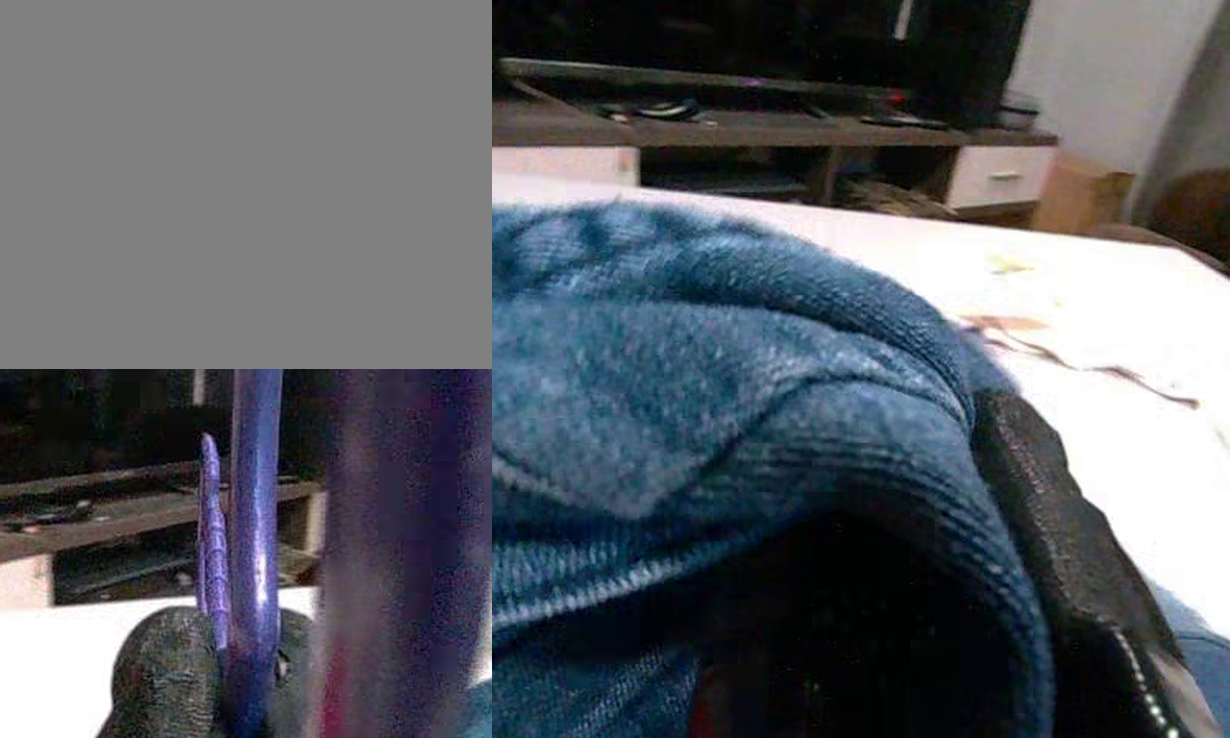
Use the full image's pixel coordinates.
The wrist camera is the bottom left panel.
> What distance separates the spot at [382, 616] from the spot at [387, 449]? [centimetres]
1.4 centimetres
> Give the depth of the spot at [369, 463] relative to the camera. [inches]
2.3 inches
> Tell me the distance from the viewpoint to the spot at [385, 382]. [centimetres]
5.5 centimetres
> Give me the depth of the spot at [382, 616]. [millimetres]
58 millimetres
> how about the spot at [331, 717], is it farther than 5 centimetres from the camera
Yes
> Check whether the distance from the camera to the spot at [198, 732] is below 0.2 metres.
Yes
